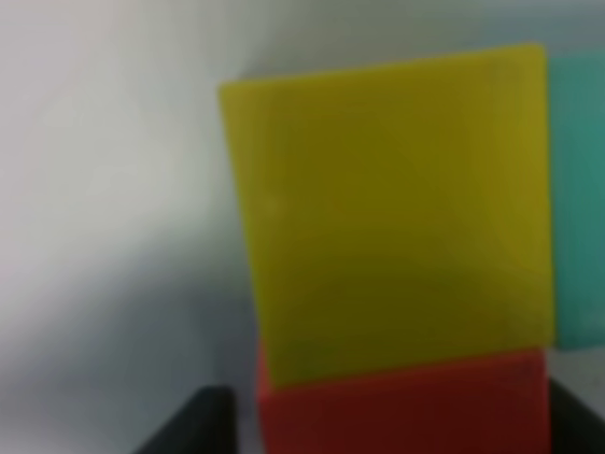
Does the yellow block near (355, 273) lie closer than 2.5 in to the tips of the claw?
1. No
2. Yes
2
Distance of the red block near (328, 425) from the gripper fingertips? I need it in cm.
2.8 cm
